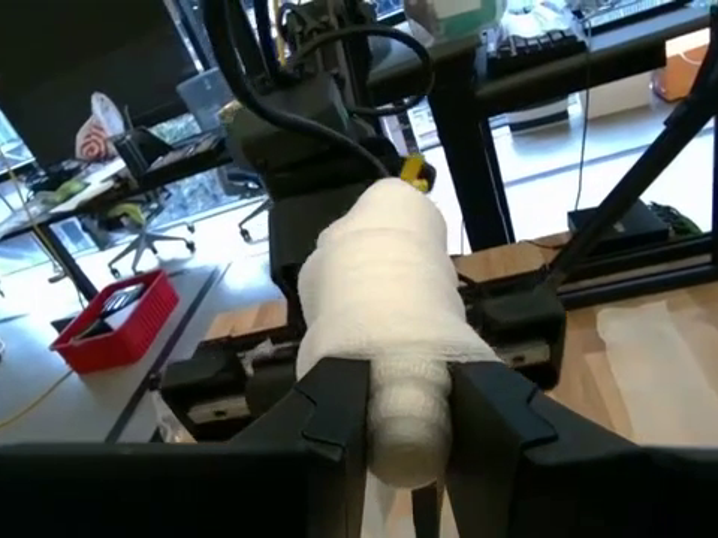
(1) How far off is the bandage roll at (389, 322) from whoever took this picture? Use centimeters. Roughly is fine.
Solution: Around 10 centimeters
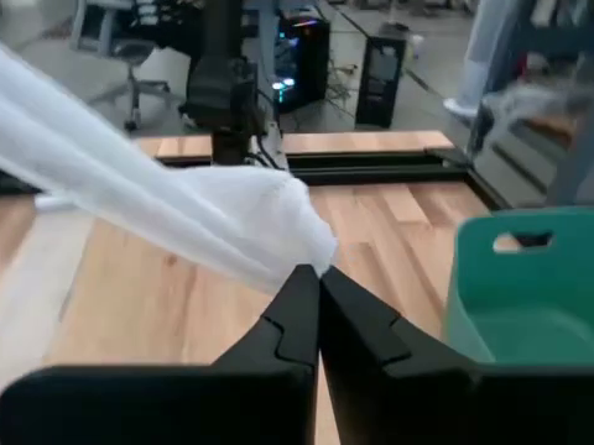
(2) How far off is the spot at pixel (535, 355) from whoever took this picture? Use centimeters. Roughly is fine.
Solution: Around 38 centimeters
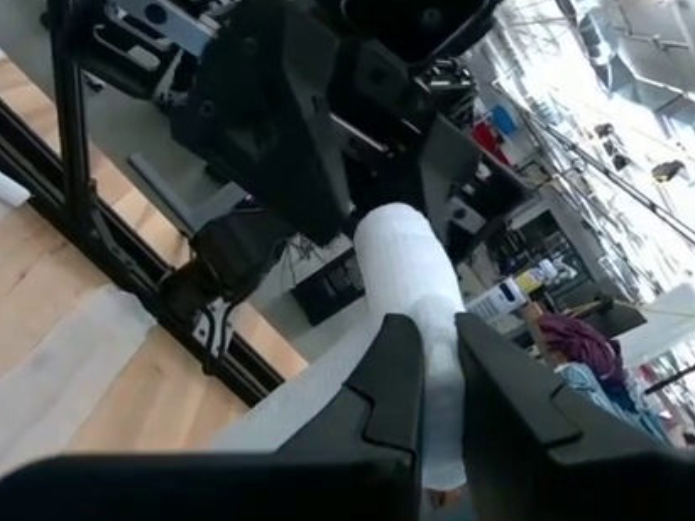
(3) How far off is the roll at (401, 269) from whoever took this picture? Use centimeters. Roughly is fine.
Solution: Around 12 centimeters
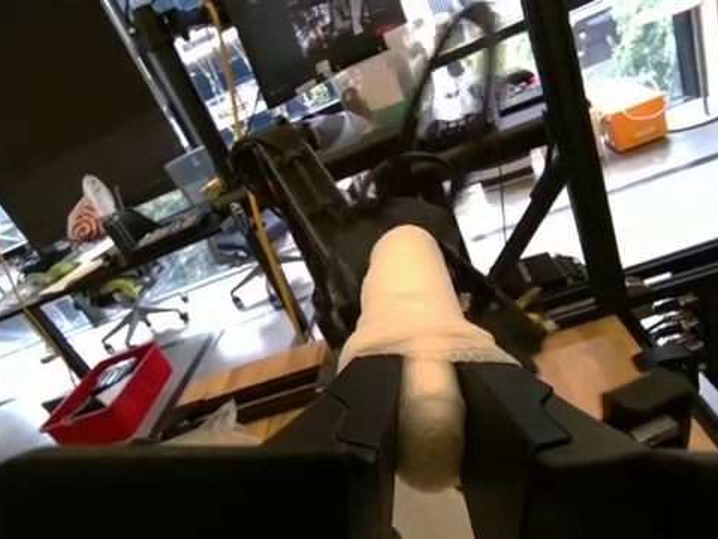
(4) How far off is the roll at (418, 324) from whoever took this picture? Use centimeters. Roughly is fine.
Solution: Around 10 centimeters
